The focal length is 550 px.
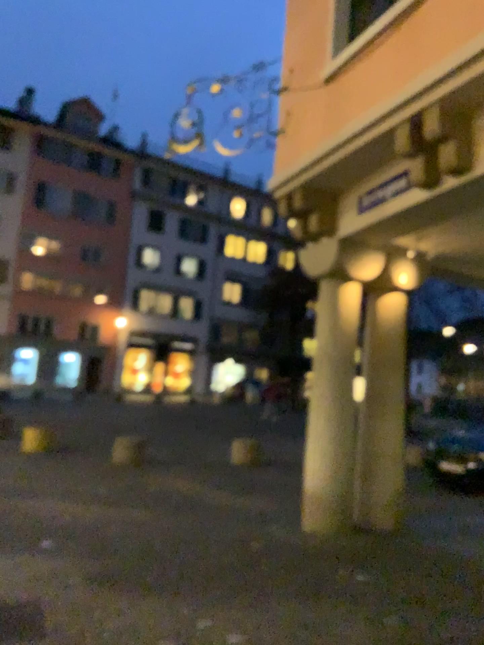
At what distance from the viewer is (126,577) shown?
146 inches

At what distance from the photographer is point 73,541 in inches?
173

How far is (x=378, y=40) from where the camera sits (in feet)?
15.1

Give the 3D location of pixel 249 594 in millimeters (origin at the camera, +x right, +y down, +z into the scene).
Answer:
(55, 1797, 3537)

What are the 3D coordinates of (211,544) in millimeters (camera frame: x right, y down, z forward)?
(-242, 1892, 4543)

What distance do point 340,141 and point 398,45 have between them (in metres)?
0.89

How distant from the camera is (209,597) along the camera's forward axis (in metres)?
3.44

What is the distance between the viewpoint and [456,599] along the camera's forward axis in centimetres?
387

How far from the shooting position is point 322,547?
4.89 m

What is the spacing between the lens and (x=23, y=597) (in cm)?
333

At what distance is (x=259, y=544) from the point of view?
15.4 ft

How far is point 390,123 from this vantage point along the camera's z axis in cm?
421

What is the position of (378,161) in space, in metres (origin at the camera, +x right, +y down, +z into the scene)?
(1.19, -1.34, 4.78)

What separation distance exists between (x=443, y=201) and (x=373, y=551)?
3108 millimetres
